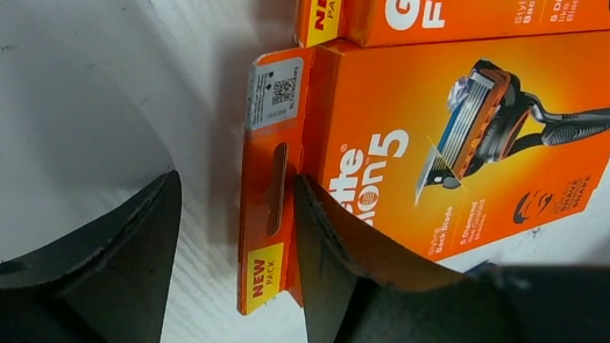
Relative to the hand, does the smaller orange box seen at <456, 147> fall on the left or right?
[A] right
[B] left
[A] right

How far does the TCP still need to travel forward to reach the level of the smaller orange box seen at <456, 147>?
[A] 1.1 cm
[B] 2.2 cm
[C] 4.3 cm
[B] 2.2 cm

